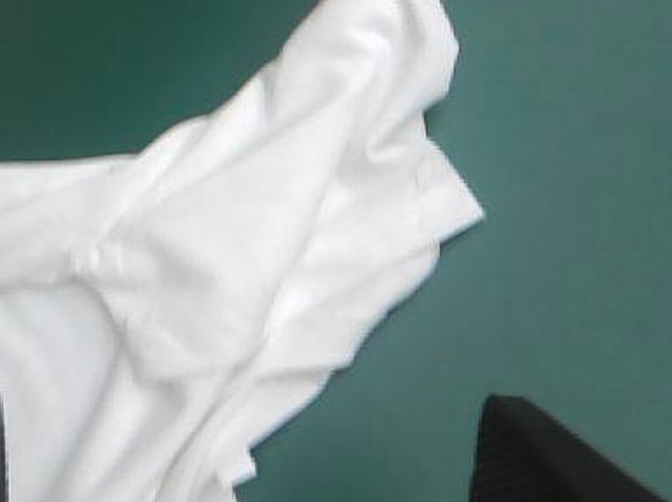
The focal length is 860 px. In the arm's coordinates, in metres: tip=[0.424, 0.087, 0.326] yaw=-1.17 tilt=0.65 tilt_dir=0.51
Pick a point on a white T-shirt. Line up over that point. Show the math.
White T-shirt: pixel (152, 302)
Spot straight below the gripper: (279, 470)
Error right in the picture ≈ -0.055 m
Error up in the picture ≈ 0.070 m
Picture right, in the arm's axes = (cos(yaw), sin(yaw)) = (cos(-1.17), sin(-1.17)) = (0.390, -0.921)
Picture up, in the arm's axes = (-sin(yaw), cos(yaw)) = (0.921, 0.390)
Move = error right × picture right + error up × picture up = -0.055 × (0.390, -0.921) + 0.070 × (0.921, 0.390) = (0.043, 0.078) m
Goal = tip + move = (0.424, 0.087) + (0.043, 0.078) = (0.467, 0.165) m
Distance to move = √(0.043² + 0.078²) = 0.089 m
Lined up already (within 0.02 m)? 0.089 ≥ 0.02, so no
